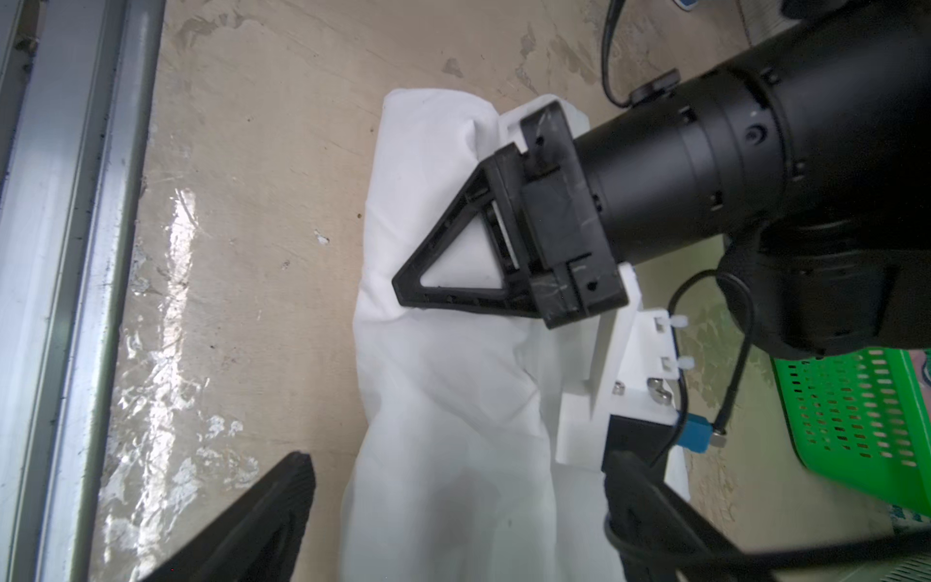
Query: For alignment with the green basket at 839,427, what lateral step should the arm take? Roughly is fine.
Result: 14in to the right
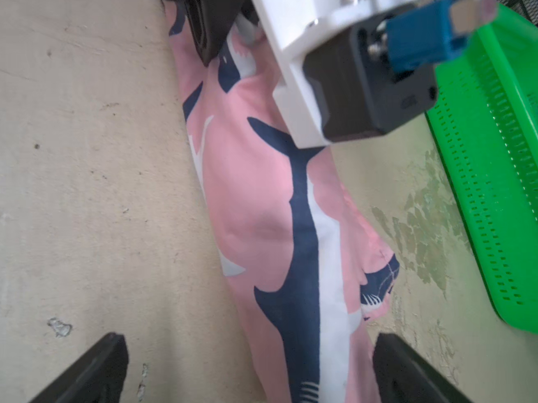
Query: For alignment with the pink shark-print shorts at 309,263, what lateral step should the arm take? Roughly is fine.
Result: 1in to the right
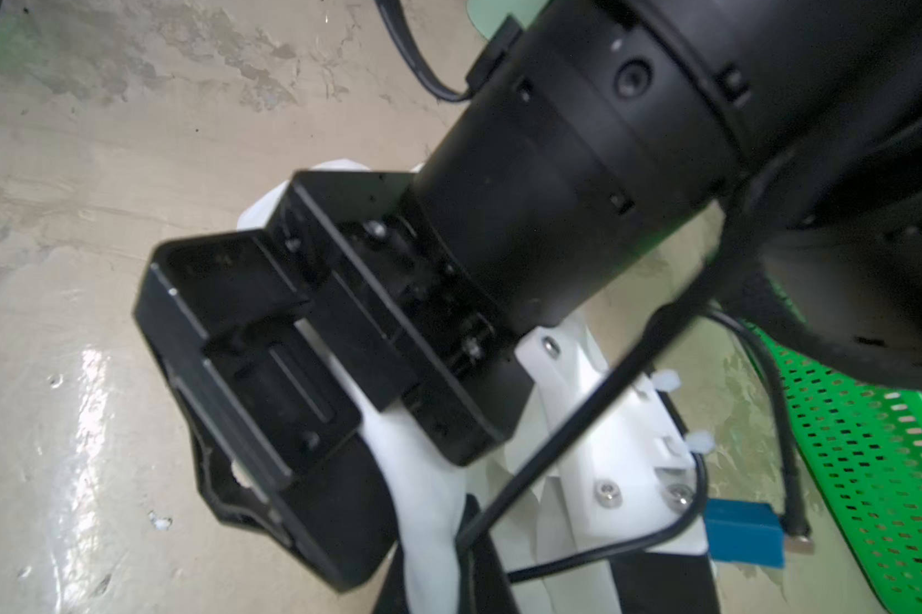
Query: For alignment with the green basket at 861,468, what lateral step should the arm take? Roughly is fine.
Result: 12in to the right
